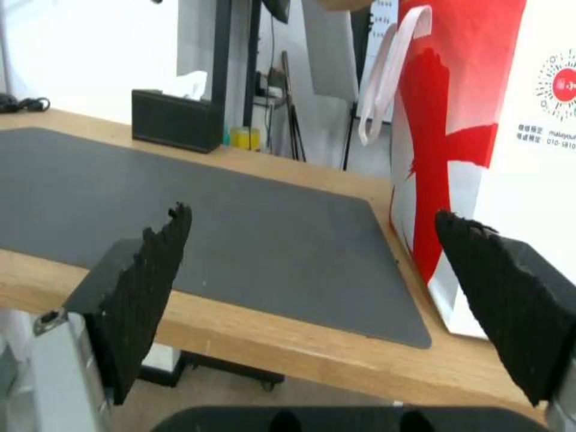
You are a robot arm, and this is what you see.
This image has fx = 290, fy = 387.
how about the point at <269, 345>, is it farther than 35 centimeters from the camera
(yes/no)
No.
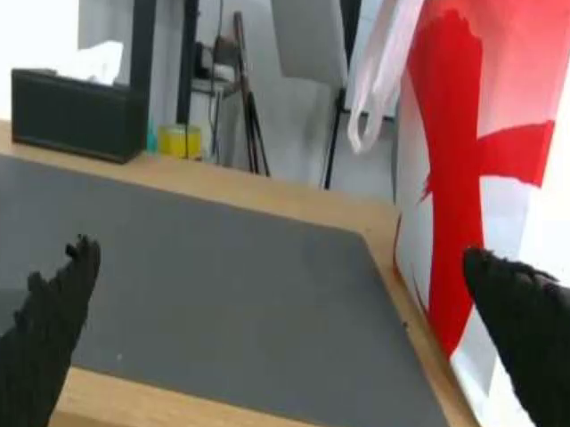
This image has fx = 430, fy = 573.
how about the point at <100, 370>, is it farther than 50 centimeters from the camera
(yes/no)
No.
